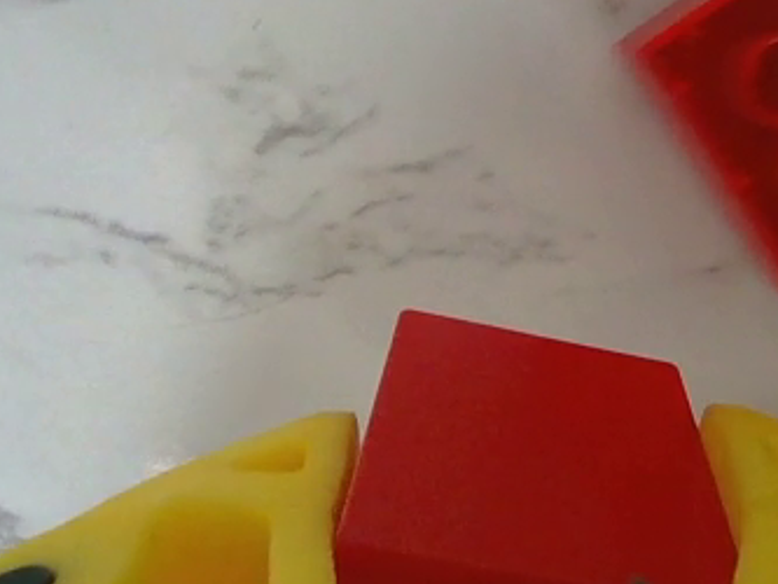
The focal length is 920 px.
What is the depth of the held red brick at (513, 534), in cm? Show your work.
True size ≈ 2.9 cm
Edge pixels: (342, 516), (734, 558)
Apparent size = √((734 − 342)² + (558 − 516)²) = 394 px
Distance = focal length × true size ÷ apparent size = 920 × 2.9 ÷ 394 = 6.8 cm
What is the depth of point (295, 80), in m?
0.143
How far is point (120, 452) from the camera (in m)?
0.151
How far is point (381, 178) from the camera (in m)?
0.147
